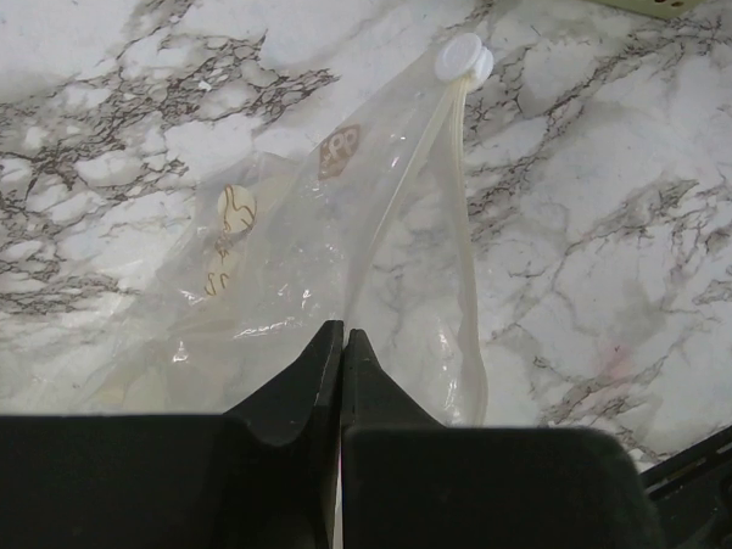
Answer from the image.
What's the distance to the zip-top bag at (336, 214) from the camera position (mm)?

I'd say 334 mm.

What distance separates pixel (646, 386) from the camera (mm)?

Depth: 390 mm.

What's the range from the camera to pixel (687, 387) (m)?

About 0.398 m.

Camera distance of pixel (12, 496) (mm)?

It's about 29 mm away.

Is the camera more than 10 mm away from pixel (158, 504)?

Yes

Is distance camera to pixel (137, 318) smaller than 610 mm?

Yes

